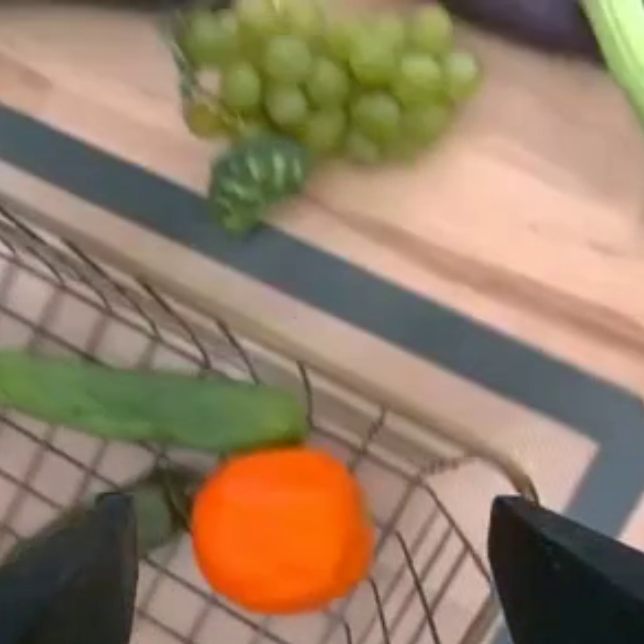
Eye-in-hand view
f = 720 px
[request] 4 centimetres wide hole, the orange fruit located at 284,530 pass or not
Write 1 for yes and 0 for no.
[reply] 0
